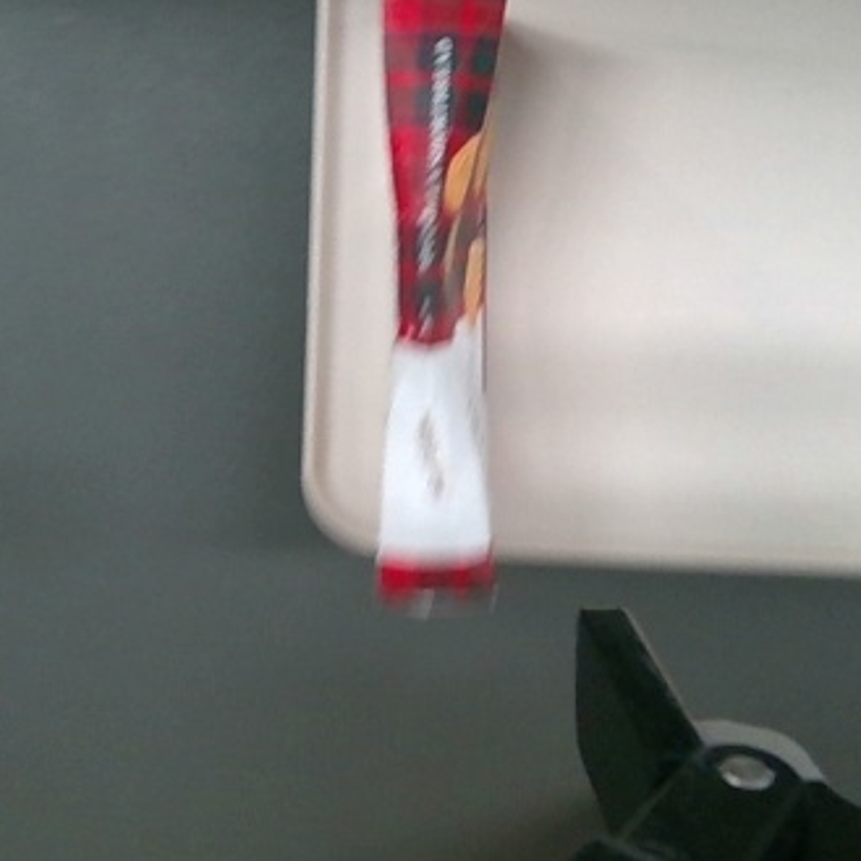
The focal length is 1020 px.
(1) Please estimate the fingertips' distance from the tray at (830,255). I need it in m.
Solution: 0.343
